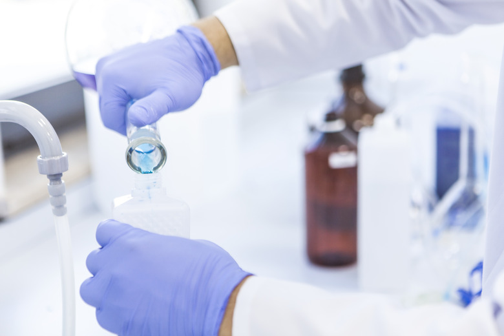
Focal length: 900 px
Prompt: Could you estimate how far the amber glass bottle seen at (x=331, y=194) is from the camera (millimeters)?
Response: I'd estimate 1247 mm.

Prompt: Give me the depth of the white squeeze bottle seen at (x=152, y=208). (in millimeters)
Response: It's roughly 842 mm from the lens.

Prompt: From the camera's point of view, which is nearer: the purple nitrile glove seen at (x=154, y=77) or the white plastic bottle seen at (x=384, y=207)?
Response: That would be the purple nitrile glove.

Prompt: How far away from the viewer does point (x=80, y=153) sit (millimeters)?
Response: 1500 mm.

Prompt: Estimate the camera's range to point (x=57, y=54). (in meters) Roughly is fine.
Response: 1.50 m or so.

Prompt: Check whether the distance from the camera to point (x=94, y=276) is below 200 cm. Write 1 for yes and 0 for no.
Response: 1

